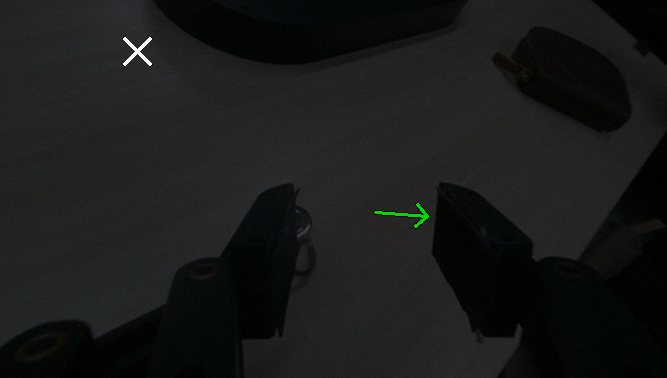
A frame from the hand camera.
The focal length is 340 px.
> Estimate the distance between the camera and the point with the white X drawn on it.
Around 184 mm
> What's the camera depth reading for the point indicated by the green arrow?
Around 197 mm
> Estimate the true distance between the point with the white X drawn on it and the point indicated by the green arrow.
Around 184 mm
